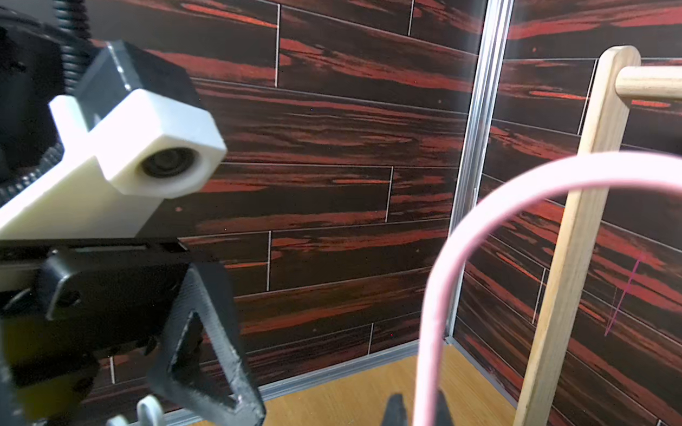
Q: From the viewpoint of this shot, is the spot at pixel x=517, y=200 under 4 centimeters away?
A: no
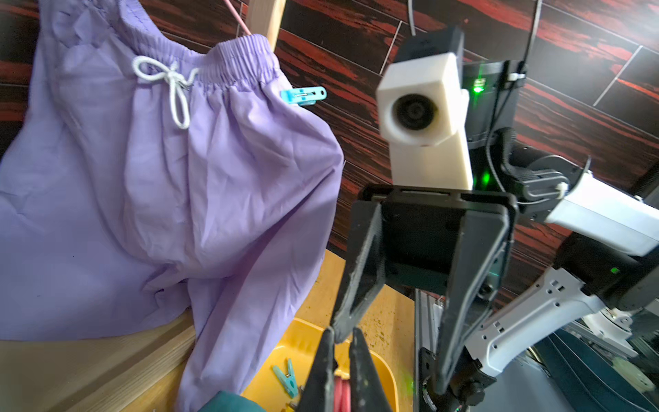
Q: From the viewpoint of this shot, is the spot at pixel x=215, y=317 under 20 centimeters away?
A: no
